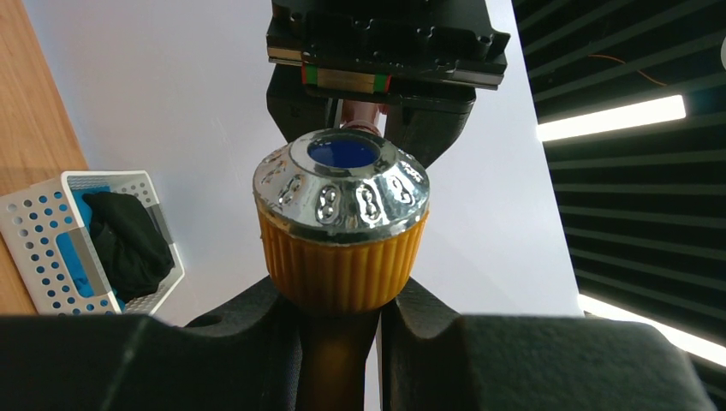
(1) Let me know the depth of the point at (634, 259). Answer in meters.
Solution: approximately 1.98 meters
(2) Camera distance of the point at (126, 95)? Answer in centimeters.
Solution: approximately 67 centimeters
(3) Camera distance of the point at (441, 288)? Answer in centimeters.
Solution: approximately 83 centimeters
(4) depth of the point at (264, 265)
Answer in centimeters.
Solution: approximately 75 centimeters
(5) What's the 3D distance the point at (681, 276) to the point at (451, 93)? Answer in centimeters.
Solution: approximately 228 centimeters
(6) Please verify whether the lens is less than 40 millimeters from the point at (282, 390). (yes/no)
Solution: no
